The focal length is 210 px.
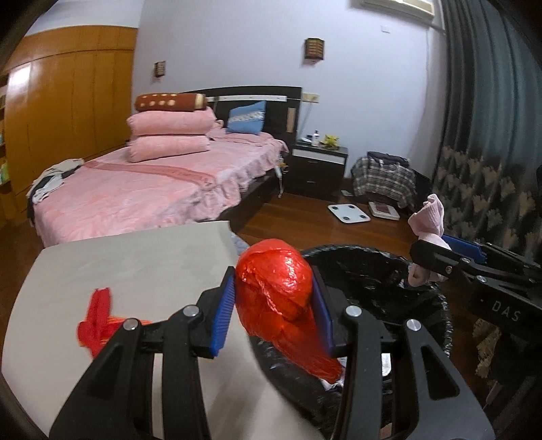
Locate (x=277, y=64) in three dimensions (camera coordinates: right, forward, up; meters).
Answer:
(0.047, 1.726, 1.654)

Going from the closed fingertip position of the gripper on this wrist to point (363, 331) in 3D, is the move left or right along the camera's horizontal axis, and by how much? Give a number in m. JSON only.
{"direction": "right", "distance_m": 0.033}

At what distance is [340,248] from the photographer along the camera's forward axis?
1.341ft

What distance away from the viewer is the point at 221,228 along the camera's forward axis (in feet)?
1.624

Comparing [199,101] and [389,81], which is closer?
[199,101]

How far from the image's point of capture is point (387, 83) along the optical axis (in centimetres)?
146.5

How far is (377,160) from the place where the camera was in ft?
5.376

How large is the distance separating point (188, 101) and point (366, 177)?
157.4 cm

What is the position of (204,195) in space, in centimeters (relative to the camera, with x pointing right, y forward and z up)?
(-31.7, 93.2, 12.4)

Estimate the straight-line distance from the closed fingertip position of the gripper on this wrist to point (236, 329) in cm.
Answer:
18.0

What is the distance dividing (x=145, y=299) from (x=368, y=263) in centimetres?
43.1

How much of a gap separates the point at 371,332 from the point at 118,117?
3.850 meters

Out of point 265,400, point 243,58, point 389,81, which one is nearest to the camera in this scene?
point 265,400

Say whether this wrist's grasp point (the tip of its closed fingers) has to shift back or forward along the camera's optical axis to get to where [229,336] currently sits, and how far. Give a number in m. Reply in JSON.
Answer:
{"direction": "forward", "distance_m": 0.118}

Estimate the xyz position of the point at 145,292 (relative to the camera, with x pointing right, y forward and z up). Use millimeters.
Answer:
(-217, 292, -120)

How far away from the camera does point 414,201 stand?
5.431ft

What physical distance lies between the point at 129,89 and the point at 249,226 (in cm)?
329.6

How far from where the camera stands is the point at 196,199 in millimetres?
877

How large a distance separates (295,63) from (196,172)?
5.411 feet

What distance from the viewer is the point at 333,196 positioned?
1829 mm

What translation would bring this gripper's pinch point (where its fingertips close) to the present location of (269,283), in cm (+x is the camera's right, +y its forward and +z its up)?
(-0.1, -3.3, 0.5)

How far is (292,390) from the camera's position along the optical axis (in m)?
0.170

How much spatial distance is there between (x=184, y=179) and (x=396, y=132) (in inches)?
75.94

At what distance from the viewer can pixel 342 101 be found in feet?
5.629

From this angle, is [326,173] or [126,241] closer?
[126,241]

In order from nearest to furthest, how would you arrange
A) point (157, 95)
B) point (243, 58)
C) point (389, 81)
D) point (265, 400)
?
point (265, 400) < point (157, 95) < point (389, 81) < point (243, 58)
